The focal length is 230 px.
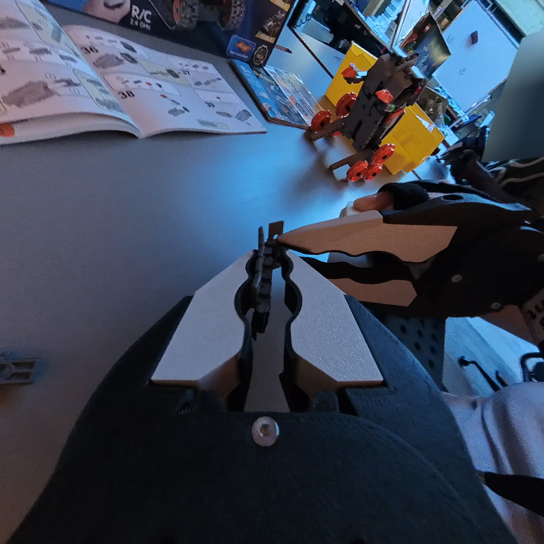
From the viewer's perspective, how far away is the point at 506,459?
207 mm

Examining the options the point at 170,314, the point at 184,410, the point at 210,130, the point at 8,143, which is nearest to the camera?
the point at 184,410

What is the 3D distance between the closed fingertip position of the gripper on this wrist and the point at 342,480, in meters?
0.123

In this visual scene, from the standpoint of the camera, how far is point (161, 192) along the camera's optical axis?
7.30 inches

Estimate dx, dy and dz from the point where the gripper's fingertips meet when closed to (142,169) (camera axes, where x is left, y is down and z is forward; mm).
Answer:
(105, -69, 33)

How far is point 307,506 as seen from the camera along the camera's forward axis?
4.0 centimetres

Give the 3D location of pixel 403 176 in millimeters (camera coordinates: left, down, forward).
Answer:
(-352, -254, 609)

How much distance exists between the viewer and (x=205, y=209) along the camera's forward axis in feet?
0.663

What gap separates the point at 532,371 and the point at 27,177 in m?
2.307

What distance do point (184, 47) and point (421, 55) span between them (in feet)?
3.737

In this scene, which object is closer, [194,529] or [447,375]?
[194,529]

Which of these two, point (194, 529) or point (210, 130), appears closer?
point (194, 529)

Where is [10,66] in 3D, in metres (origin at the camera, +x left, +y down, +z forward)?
(0.165, -0.130, 0.144)

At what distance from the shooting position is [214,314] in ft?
0.283

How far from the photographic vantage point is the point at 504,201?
85.4cm

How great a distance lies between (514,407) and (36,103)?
1.566 ft

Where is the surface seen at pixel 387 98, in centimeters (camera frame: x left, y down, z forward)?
(-14.1, -21.2, 27.9)

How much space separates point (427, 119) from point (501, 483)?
0.757m

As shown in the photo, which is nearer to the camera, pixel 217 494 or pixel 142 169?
pixel 217 494

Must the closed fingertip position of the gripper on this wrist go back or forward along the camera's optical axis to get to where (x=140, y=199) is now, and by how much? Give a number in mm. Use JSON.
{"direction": "forward", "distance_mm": 20}

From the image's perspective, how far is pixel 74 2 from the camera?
0.220 m

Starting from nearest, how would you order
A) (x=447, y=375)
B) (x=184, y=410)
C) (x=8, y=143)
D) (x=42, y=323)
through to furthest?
1. (x=184, y=410)
2. (x=42, y=323)
3. (x=8, y=143)
4. (x=447, y=375)

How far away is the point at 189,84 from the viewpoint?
27.2 centimetres

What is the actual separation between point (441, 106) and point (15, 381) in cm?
100.6

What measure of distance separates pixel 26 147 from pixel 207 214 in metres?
0.118

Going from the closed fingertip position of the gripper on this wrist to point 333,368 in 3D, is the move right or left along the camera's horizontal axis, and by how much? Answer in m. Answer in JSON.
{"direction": "right", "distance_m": 0.018}

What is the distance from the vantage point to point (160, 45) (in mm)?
280
